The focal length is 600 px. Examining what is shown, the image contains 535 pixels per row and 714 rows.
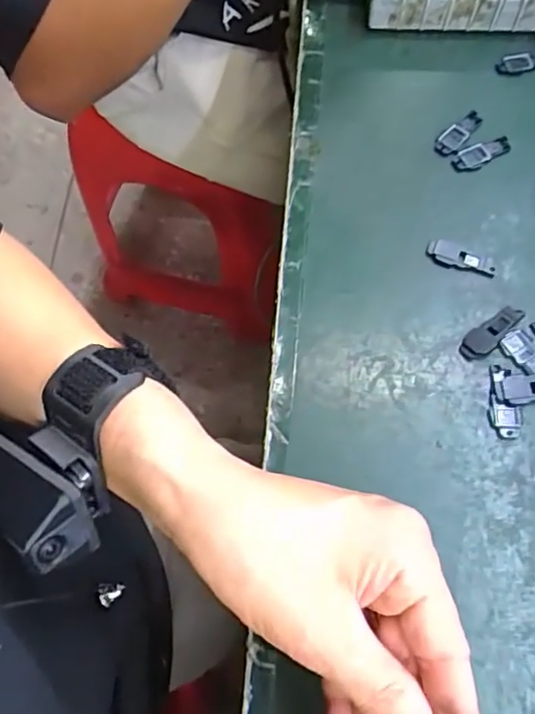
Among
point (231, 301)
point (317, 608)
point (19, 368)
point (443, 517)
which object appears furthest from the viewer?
point (231, 301)

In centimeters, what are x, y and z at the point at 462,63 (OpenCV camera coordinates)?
(13.4, -20.2, 40.5)

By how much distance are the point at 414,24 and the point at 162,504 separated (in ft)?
1.216

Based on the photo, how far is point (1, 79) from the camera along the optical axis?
1283 millimetres

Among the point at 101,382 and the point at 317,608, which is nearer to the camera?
the point at 317,608

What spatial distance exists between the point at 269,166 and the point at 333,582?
568 millimetres

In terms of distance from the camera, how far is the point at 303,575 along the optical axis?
20.5cm

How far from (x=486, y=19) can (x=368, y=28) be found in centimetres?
8.1

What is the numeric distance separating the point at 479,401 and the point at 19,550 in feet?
0.761

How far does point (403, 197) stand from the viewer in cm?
37.1

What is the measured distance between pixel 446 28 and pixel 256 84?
0.253m

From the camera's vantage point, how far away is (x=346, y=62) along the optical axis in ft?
1.368

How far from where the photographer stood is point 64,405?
9.83 inches

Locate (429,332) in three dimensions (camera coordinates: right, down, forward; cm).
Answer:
(9.1, -1.4, 33.3)

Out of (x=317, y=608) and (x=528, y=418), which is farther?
(x=528, y=418)

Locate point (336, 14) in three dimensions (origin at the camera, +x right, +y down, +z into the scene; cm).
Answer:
(5.0, -25.0, 43.2)

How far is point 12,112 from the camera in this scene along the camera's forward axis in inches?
49.04

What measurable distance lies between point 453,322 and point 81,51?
0.333 m

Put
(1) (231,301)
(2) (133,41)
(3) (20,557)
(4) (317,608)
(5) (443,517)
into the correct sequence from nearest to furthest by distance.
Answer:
(4) (317,608), (3) (20,557), (5) (443,517), (2) (133,41), (1) (231,301)

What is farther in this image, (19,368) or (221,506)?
(19,368)

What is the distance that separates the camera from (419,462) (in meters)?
0.309

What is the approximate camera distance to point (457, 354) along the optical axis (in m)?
0.329

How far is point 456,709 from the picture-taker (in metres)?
0.206
